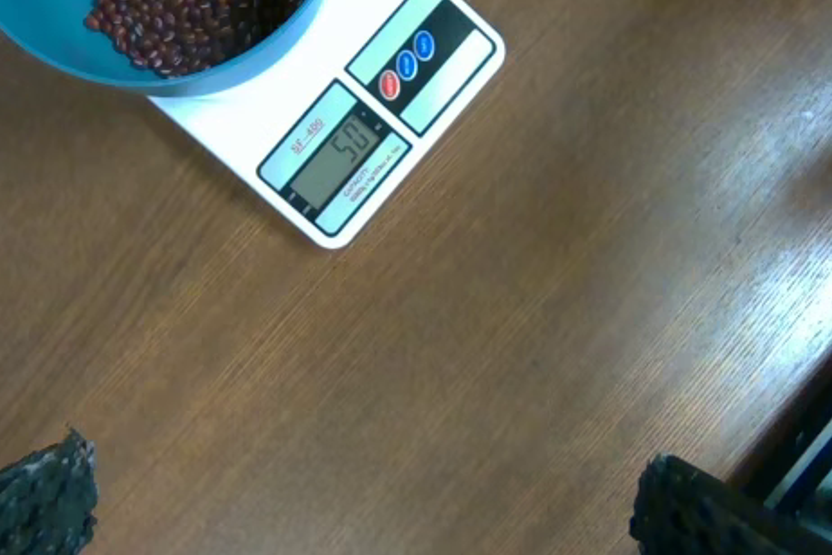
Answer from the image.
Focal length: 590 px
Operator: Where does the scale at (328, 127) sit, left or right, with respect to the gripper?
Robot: Left.
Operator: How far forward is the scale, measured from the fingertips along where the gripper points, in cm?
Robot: Roughly 24.8 cm.
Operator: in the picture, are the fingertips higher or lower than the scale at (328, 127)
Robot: Lower.
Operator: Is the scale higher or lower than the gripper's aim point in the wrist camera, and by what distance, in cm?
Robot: 0.5 cm up.
